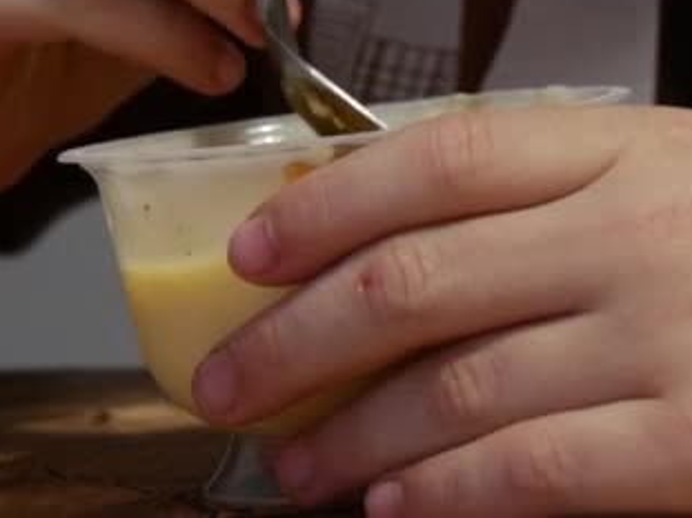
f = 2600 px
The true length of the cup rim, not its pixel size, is 3 in.
